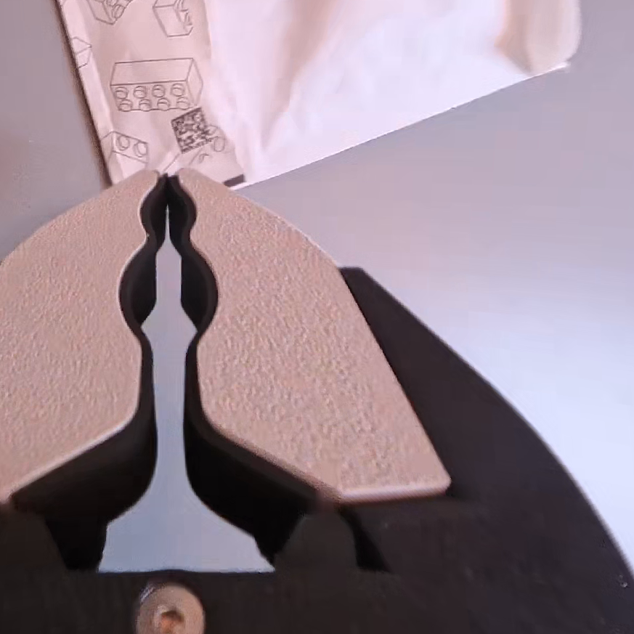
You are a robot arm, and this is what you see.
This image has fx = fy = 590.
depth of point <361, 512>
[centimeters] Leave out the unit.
7.0
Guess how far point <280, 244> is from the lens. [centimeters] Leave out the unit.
10.2
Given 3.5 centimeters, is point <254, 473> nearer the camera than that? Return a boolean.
False
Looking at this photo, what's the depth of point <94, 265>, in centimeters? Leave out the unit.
9.0
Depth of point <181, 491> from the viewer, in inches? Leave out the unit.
7.0
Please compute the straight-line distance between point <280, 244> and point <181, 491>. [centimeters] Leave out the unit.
10.5
